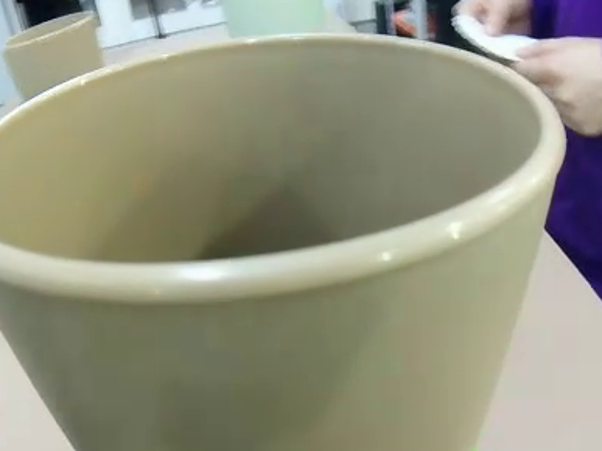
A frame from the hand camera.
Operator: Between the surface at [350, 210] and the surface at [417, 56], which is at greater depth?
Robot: surface at [350, 210]
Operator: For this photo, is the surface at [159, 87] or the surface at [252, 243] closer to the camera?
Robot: surface at [159, 87]
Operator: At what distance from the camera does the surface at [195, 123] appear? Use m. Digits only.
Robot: 0.111
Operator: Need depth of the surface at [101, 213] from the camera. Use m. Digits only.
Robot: 0.105
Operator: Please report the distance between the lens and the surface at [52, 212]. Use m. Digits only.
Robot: 0.093
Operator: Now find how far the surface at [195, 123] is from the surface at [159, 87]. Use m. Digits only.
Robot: 0.011
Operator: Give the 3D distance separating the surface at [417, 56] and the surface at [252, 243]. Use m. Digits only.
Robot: 0.057
